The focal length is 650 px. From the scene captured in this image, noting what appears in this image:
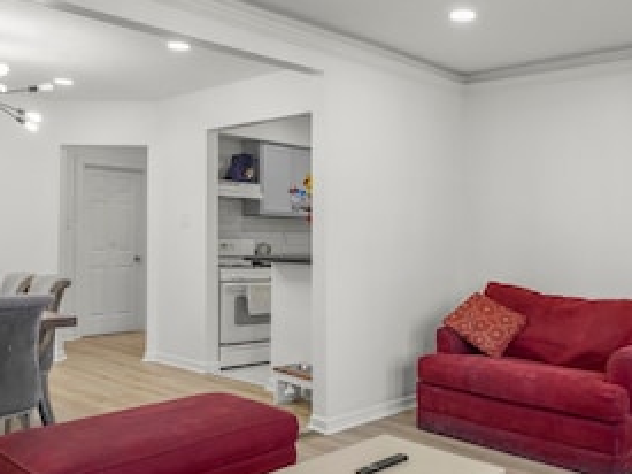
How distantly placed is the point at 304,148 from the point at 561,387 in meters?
4.49

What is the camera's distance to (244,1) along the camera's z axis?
3.46 meters

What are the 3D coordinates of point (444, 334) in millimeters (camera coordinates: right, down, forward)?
(844, 624, 4122)

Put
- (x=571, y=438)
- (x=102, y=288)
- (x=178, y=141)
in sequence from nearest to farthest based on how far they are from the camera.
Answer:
(x=571, y=438), (x=178, y=141), (x=102, y=288)

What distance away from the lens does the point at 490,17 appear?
3.53 meters

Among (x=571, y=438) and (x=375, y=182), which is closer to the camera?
(x=571, y=438)

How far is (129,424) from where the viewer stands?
280 centimetres

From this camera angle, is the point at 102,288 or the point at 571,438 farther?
the point at 102,288

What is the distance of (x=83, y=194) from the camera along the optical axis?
766cm

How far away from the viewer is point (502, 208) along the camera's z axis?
474 centimetres

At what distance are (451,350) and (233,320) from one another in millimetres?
2543

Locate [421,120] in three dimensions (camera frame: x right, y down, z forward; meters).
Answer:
(0.79, -0.86, 4.67)

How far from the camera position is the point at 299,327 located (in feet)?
16.2

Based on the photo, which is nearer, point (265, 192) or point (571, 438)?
point (571, 438)

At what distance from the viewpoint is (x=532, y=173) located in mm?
4535

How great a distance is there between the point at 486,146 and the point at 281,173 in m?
2.71

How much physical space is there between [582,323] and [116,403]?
3301 millimetres

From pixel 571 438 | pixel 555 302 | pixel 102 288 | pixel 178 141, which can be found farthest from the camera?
pixel 102 288

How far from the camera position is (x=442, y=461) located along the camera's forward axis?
7.52 feet

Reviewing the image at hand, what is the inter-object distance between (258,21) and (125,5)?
78 centimetres

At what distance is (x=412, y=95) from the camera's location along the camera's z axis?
181 inches

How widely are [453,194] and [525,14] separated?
173cm

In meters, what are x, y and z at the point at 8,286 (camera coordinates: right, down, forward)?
(-2.21, 0.35, 5.10)
